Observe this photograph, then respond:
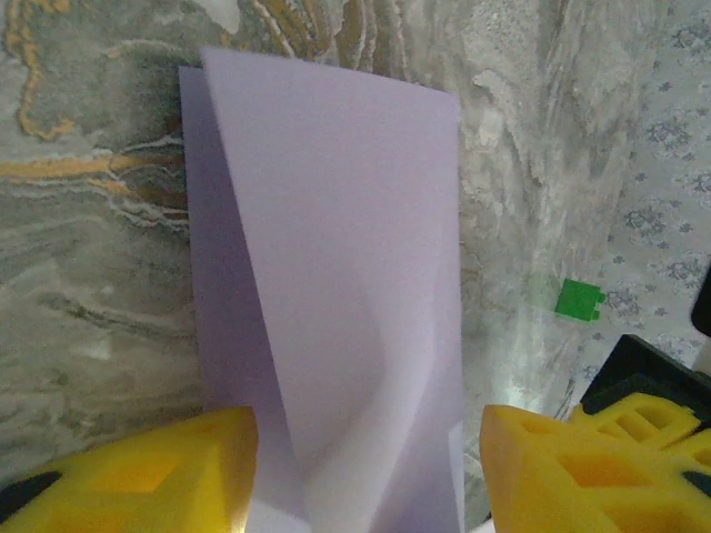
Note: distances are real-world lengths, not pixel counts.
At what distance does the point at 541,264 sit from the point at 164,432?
0.273m

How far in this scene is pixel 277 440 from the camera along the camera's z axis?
0.322ft

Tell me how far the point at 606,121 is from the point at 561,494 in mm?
372

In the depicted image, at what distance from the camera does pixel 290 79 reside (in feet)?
0.271

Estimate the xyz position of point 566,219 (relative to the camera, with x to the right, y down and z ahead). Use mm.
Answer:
(153, -36, 324)

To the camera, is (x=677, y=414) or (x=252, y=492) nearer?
(x=252, y=492)

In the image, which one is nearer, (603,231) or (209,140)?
(209,140)

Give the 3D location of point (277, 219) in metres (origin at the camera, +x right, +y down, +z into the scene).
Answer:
(-0.016, -0.009, 0.085)

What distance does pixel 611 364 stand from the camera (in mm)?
197

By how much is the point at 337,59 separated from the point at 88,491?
3.58 inches

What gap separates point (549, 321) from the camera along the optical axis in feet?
1.211

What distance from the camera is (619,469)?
0.068 m

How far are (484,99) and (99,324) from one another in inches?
5.74

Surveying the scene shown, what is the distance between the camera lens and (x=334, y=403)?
0.107 metres

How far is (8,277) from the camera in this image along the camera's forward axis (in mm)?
57

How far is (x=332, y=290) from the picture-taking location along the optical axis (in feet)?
0.327

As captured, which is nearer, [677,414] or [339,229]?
[339,229]
